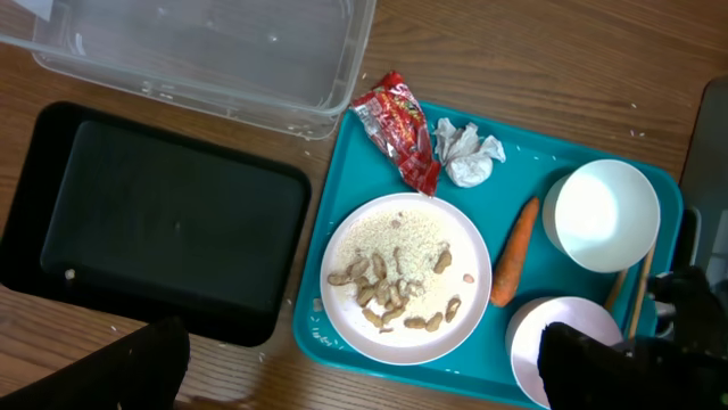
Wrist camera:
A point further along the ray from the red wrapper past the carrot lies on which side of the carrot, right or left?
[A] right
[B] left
[A]
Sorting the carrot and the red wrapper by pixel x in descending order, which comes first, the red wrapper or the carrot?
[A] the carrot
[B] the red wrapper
[A]
